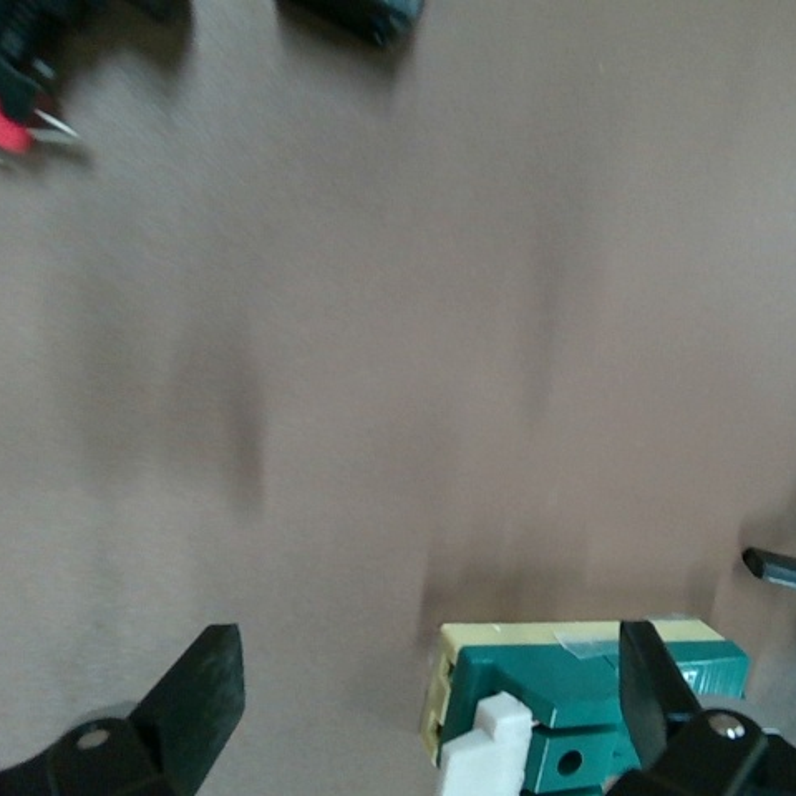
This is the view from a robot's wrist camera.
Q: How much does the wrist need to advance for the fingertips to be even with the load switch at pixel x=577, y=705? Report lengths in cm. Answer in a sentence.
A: The forward distance from the fingertips along the approach axis to the load switch at pixel x=577, y=705 is 2.5 cm.
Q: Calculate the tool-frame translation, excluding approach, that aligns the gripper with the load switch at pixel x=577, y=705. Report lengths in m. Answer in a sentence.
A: The in-plane displacement from the gripper axis to the load switch at pixel x=577, y=705 amounts to 0.043 m right and 0.036 m down.
